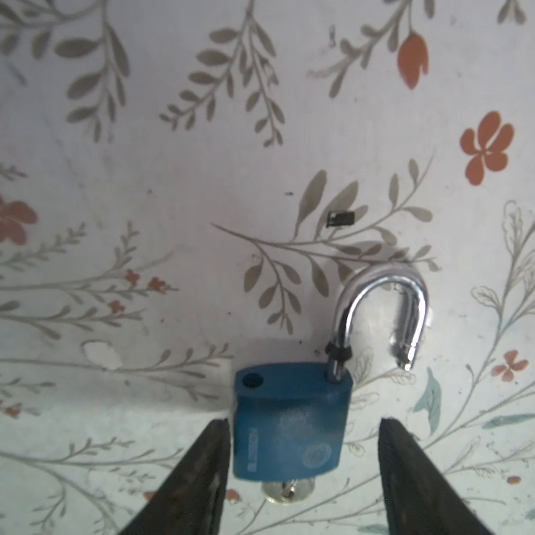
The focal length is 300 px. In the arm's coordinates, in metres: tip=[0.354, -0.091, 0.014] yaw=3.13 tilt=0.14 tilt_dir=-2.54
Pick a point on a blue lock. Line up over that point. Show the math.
Blue lock: pixel (292, 396)
Spot straight below the gripper: (301, 436)
Offset right in the image: about -0.002 m
Offset up in the image: about 0.014 m
Image right, in the arm's axes = (cos(yaw), sin(yaw)) = (cos(3.13), sin(3.13)) = (-1.000, 0.012)
Image up, in the arm's axes = (-sin(yaw), cos(yaw)) = (-0.012, -1.000)
Move = offset right * image right + offset up * image up = -0.002 * (-1.000, 0.012) + 0.014 * (-0.012, -1.000) = (0.002, -0.014) m
New position = tip + move = (0.354, -0.091) + (0.002, -0.014) = (0.356, -0.105) m
Length of the move = sqrt(0.002^2 + (-0.014)^2) = 0.014 m
Already lined up (within 0.02 m)? 0.014 < 0.02, so yes
